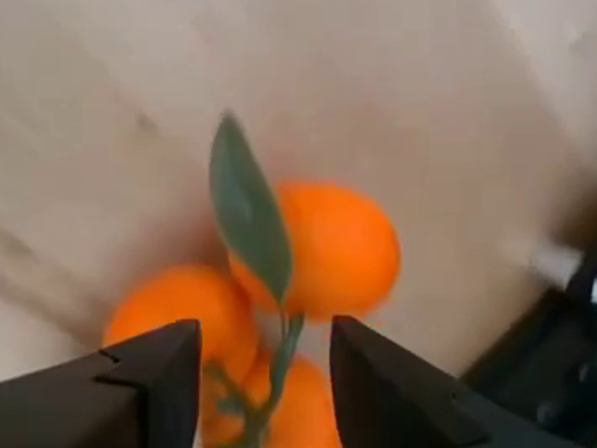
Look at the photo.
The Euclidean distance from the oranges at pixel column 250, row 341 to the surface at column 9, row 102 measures 8.5 cm.
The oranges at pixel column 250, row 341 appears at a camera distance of 14.3 cm.
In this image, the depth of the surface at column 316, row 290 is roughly 13.5 cm.
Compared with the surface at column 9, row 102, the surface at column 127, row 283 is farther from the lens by 2.5 cm.
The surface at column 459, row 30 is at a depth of 16.5 cm.
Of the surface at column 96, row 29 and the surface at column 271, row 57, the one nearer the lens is the surface at column 96, row 29.
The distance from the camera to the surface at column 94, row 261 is 14.3 cm.
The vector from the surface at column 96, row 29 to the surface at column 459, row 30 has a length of 10.1 cm.
